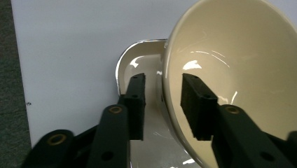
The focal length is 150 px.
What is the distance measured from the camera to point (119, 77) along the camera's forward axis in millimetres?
128

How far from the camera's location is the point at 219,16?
114mm

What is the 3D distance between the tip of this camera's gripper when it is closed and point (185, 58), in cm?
4.8

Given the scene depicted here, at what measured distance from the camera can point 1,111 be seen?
2.220 ft

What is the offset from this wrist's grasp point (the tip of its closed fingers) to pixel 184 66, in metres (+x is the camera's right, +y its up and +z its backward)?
(0.024, 0.019, -0.033)

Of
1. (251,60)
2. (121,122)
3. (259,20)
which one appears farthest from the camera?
(251,60)

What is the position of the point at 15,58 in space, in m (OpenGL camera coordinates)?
(-0.624, 0.120, -0.708)

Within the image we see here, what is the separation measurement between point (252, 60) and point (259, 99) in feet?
0.118

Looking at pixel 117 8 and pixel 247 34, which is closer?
pixel 247 34

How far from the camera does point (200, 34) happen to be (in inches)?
5.05

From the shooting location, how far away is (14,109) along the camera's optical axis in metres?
0.688

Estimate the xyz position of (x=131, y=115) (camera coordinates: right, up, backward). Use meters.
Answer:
(-0.009, -0.016, -0.077)

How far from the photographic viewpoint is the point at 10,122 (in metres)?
0.681

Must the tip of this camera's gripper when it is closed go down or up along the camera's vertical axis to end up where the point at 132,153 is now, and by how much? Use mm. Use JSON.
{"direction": "down", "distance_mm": 59}

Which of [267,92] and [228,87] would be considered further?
[228,87]

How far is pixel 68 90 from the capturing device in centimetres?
12.7

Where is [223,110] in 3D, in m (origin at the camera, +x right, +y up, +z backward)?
(0.034, -0.012, -0.068)

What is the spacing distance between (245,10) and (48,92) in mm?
164

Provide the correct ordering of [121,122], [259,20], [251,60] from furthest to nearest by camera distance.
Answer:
1. [251,60]
2. [259,20]
3. [121,122]

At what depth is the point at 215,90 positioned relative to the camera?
0.496 ft

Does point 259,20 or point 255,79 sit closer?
point 259,20

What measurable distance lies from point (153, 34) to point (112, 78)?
6.1 cm

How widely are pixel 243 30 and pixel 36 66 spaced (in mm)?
171

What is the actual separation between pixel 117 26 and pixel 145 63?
0.144ft

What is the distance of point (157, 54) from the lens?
14.9cm

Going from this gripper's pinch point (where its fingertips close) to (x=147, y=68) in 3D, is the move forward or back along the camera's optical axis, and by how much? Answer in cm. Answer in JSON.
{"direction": "forward", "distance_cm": 3.3}

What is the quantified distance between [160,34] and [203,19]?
5.2cm
